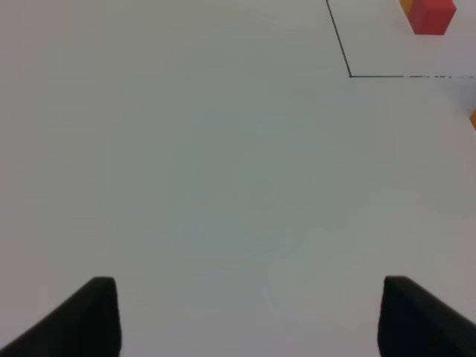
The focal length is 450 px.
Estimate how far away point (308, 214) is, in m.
0.412
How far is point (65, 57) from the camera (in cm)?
52.2
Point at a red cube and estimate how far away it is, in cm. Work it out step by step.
Pixel: (430, 16)
Endpoints: (408, 17), (452, 17)
Size in pixels = 452 - 408 = 44 px
Real size: about 5.6 cm
Depth = focal length * real size / size in pixels = 450 * 5.6 / 44 = 57.3 cm
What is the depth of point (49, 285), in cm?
34.9
